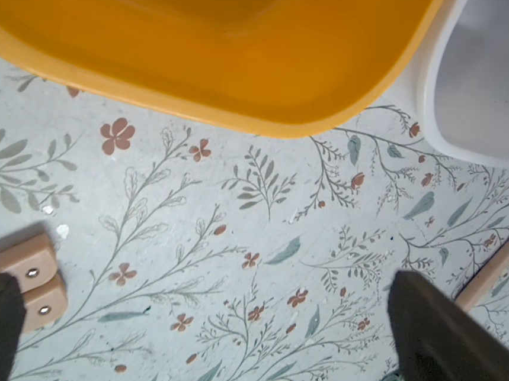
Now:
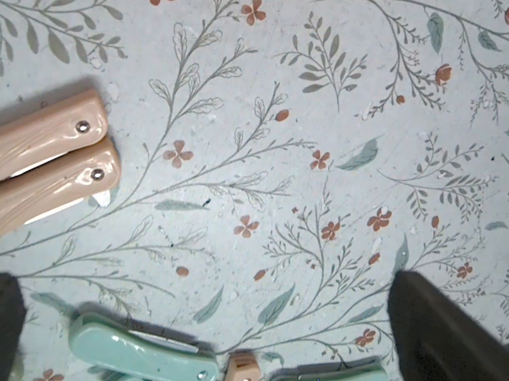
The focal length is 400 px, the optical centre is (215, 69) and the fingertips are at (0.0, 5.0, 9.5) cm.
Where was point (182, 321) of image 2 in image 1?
out of view
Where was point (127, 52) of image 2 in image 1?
[79, 197]
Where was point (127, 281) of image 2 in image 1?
out of view
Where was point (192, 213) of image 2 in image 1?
[132, 320]
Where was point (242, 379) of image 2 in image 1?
out of view
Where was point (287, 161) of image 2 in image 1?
[221, 265]
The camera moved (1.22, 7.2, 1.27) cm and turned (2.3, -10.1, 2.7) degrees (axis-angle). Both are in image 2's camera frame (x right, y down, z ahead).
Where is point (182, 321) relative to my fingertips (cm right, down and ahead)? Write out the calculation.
In image 1: out of view, so can't triangulate
Estimated depth ≈ 23.4 cm
Right of the camera ≈ -1.9 cm
Down from the camera ≈ 13.9 cm
From the fingertips = (right, down, depth) - fingertips = (-1.9, 13.9, 23.4) - (0.0, 5.0, 9.5) = (-1.9, 8.9, 13.9) cm
Would the fingertips close on that exact spot? no
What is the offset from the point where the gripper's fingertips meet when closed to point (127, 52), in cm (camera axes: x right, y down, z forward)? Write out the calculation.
In image 1: (79, 197)
Lens distortion: small
Without the rotation = (79, 197) rotated by (-2.3, 10.1, -2.7) degrees = (159, 214)
Parallax in y = 214 - 52 = 162 px
Pixels from centre = 214 - 69 = 145 px
Depth = (focal length · move down - pixels from centre · move ahead) / parallax = (400 · 7.2 - 145 · 1.27) / 162 = (2880 - 184.15) / 162 = 2695.85 / 162 = 16.6 cm
Right of the camera = (x - centre x) · depth / focal length = (127 - 215) · 16.6 / 400 = -3.7 cm
Down from the camera = (y - centre y) · depth / focal length = (52 - 69) · 16.6 / 400 = -0.7 cm
From the fingertips = (right, down, depth) - fingertips = (-3.7, -0.7, 16.6) - (0.0, 5.0, 9.5) = (-3.7, -5.7, 7.1) cm
Would the fingertips close on that exact spot? no
